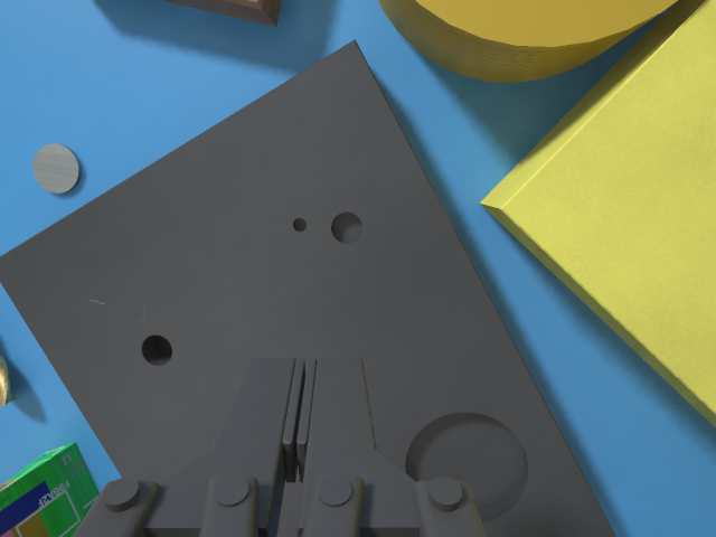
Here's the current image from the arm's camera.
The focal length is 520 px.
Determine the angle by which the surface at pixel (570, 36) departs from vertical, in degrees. 90
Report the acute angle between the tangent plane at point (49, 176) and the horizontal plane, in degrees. 0
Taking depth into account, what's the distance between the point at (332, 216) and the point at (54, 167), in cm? 11.4
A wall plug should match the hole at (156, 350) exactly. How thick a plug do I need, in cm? 1.2
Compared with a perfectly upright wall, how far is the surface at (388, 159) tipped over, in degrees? 90
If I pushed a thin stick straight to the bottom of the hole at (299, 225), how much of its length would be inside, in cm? 0.4
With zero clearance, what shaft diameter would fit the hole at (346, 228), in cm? 1.1
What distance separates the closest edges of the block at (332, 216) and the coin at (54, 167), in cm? 1.3
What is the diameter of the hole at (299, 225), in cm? 0.5
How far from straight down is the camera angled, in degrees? 11
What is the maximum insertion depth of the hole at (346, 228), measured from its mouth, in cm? 0.4
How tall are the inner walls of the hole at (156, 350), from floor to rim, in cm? 1.2
